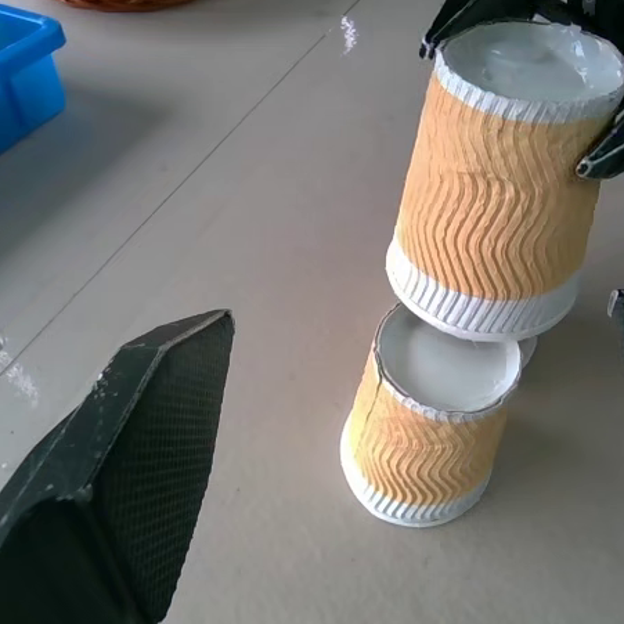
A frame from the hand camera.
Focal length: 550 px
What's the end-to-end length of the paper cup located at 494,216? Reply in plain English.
Looks like 10.6 cm.
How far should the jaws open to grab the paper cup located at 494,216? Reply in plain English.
I'd put it at 5.9 cm.
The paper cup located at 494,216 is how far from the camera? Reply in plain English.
It's 16.4 cm away.
